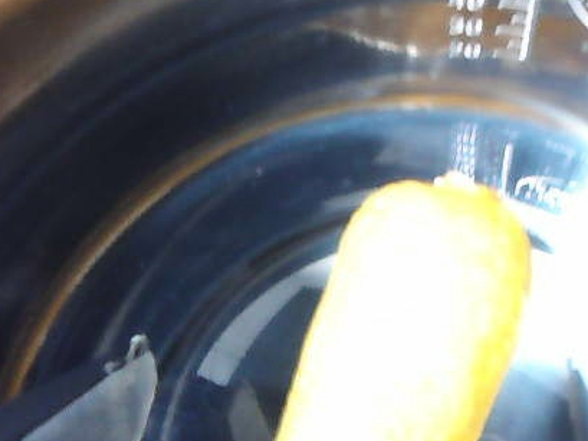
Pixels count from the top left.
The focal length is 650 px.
- offset to the corn at (410, 336), gripper frame: 0.5 centimeters right, 1.4 centimeters up, 1.6 centimeters back
